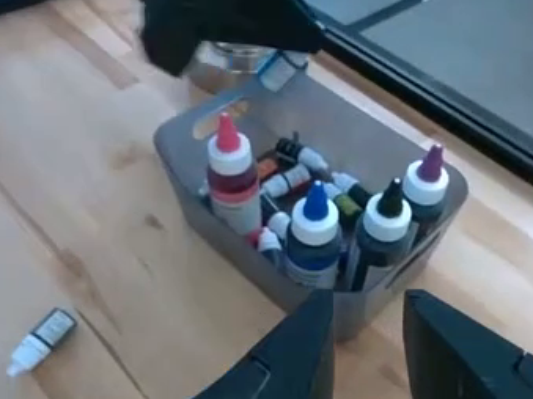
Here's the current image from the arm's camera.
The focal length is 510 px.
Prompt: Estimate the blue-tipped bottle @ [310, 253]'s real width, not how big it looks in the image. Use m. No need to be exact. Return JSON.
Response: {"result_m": 0.03}

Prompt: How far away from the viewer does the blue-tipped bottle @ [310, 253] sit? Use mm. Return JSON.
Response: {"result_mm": 309}

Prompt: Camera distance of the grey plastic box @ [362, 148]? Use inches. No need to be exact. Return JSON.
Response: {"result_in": 16}

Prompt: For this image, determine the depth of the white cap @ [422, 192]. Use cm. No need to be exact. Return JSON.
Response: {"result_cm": 32}

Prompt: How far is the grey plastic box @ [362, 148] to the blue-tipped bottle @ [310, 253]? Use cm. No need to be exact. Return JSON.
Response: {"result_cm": 13}

